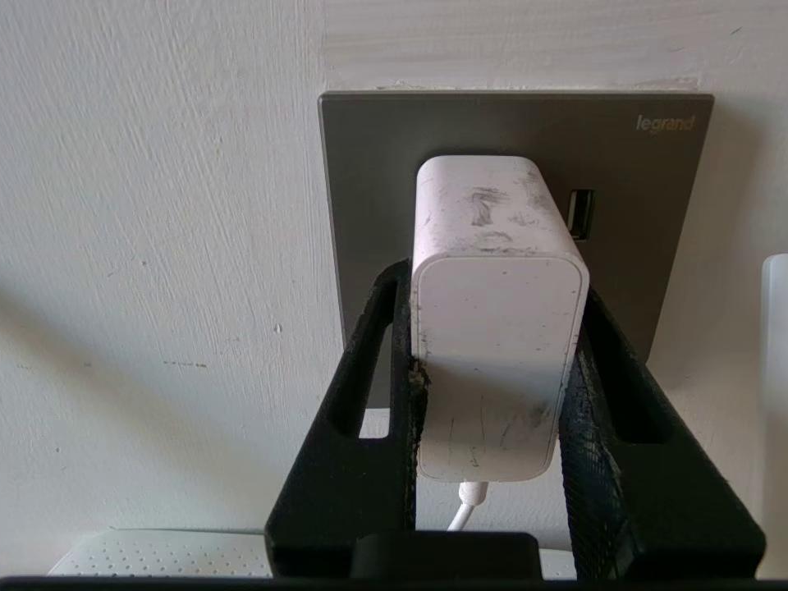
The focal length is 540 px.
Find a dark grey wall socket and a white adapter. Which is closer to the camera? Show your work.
Dark grey wall socket: at (515, 130), depth ≈ 11.8 cm
White adapter: at (498, 327), depth ≈ 9.6 cm
Comparison: 9.6 < 11.8
Closer: white adapter
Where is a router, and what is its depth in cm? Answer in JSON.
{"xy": [155, 555], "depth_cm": 19.0}
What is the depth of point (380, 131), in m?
0.118
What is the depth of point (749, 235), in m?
0.140
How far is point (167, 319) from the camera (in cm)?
15.2
